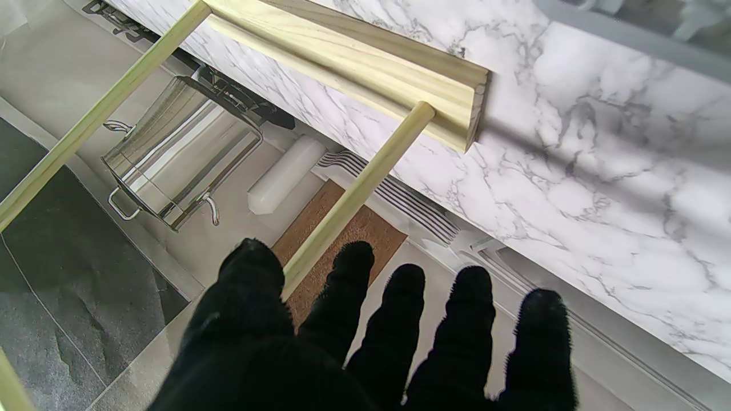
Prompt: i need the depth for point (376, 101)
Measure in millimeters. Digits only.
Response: 263

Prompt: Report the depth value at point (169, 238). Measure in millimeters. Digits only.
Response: 525

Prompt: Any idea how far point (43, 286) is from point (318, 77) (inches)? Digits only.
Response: 24.1

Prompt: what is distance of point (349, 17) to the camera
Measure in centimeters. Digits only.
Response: 21.4

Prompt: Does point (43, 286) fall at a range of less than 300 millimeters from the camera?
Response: No

